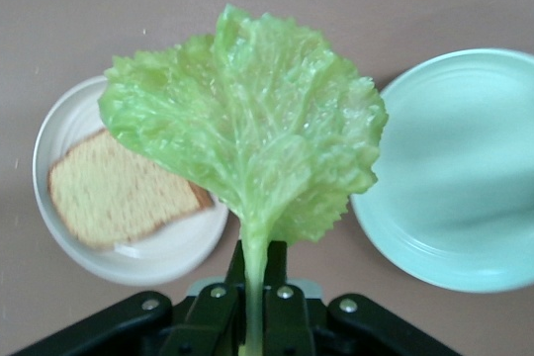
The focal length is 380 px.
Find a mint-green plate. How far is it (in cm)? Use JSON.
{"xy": [485, 202], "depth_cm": 32.3}
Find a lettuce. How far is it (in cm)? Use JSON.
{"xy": [249, 109], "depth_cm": 14.1}
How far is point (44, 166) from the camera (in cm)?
36.9
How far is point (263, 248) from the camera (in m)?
0.137
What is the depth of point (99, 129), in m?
0.369
